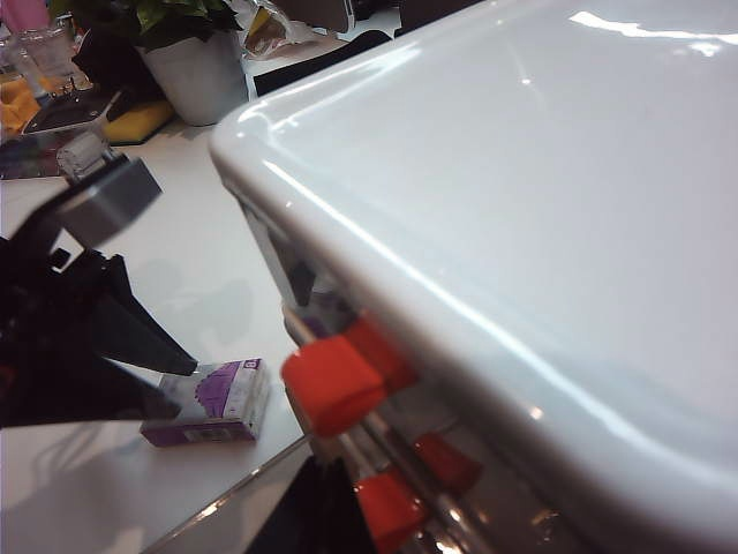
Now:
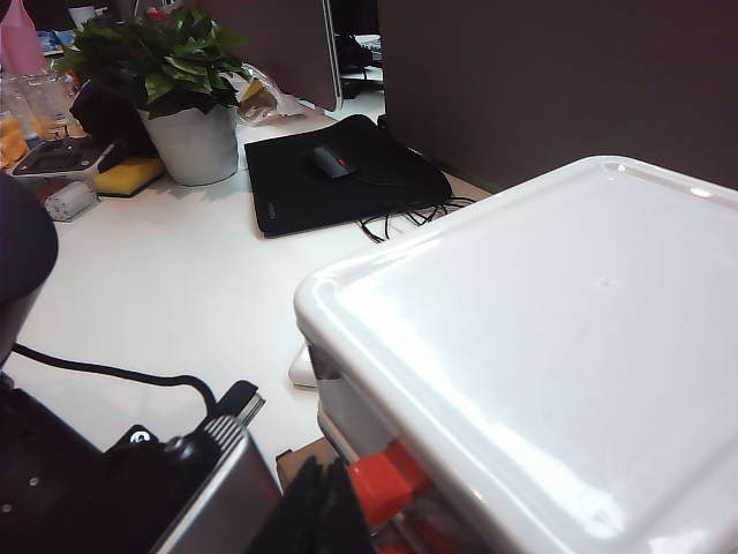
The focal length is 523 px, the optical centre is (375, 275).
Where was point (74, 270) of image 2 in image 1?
hidden
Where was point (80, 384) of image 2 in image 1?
hidden
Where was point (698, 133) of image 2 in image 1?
out of view
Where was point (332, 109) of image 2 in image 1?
[345, 30]
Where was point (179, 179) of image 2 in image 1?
[187, 118]
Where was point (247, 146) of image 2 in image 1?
[256, 78]
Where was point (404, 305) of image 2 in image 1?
[360, 126]
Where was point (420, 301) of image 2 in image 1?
[384, 119]
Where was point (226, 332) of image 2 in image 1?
[240, 267]
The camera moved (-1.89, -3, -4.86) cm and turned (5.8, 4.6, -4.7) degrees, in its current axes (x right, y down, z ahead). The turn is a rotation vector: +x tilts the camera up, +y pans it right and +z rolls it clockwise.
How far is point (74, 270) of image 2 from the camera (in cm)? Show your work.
Match in image 1: hidden, so can't triangulate
Estimated depth ≈ 70.9 cm
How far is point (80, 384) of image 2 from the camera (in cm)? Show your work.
Match in image 1: hidden, so can't triangulate
Estimated depth ≈ 51.7 cm
